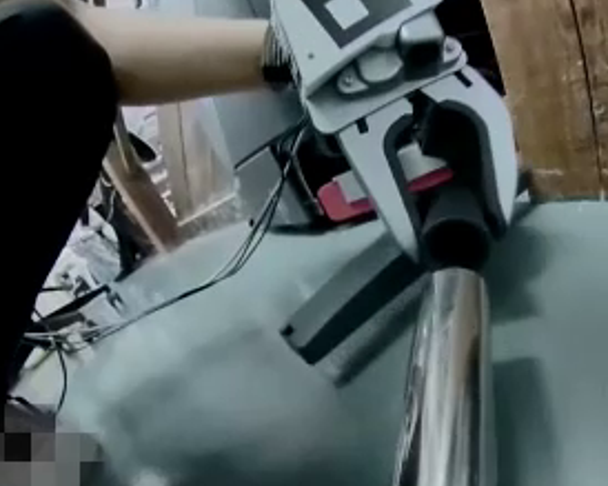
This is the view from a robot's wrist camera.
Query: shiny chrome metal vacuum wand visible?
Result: yes
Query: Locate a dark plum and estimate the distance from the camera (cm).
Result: no dark plum in this image
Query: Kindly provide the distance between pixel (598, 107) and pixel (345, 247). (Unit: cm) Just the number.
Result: 32.8
